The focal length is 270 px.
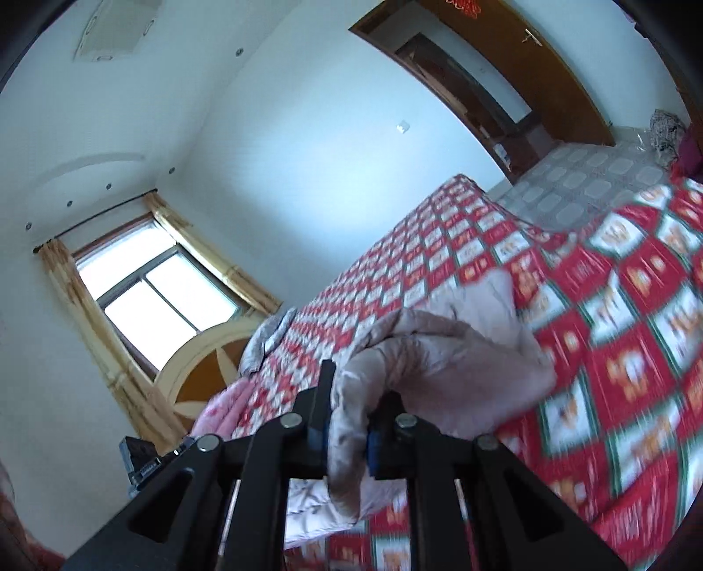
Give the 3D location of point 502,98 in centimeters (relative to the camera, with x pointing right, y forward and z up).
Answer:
(216.3, 241.2, 273.4)

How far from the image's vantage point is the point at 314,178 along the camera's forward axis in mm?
2304

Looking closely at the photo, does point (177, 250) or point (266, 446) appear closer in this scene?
point (266, 446)

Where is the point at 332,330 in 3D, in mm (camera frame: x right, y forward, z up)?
(-45, 1031, -119)

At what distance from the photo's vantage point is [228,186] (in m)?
2.488

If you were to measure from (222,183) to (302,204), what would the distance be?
94.8 cm

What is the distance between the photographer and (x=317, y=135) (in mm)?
2082

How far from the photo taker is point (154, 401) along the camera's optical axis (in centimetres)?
126.4

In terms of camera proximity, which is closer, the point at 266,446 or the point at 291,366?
the point at 266,446

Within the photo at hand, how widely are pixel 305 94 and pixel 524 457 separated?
2669 mm

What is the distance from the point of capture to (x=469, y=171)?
1.938 metres

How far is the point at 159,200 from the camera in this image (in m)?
2.233

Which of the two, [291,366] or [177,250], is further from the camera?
[177,250]

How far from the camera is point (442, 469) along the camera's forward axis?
0.182 feet

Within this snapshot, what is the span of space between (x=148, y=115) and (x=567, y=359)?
9.438 feet

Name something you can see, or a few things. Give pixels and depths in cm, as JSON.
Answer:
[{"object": "cream-and-orange arched headboard", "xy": [207, 369], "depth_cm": 171.1}]

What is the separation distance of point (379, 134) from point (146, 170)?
2339mm

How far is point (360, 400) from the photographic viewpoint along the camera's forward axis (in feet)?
0.275
